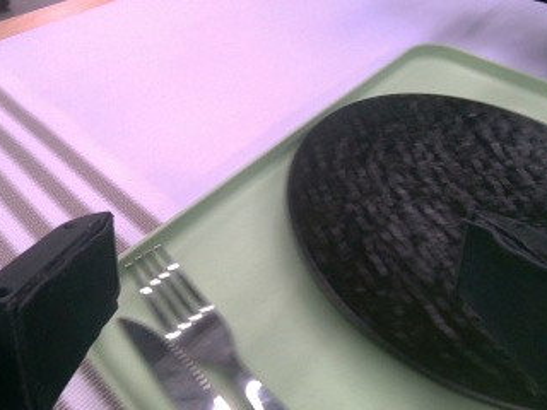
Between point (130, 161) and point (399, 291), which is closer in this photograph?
point (399, 291)

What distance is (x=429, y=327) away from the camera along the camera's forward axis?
0.176m

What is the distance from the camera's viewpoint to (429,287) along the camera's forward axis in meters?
0.191

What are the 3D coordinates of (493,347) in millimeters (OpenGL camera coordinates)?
(98, -64, -172)

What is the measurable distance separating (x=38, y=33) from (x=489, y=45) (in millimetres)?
455

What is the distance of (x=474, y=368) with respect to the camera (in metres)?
0.164

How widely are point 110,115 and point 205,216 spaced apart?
0.437 ft

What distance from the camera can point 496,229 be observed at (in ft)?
0.281

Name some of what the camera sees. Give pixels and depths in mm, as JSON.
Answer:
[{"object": "fork", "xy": [180, 310], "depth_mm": 181}]

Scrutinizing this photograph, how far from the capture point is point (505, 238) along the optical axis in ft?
0.271

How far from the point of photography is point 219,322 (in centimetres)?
17.9

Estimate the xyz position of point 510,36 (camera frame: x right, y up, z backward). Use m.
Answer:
(0.241, 0.173, -0.395)

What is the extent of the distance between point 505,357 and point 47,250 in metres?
0.185

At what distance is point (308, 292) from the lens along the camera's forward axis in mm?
193

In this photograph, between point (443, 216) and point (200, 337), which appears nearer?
point (200, 337)

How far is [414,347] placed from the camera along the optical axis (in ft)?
0.552

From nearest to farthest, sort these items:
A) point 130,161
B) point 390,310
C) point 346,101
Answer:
point 390,310 < point 130,161 < point 346,101

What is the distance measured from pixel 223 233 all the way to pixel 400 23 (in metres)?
0.341
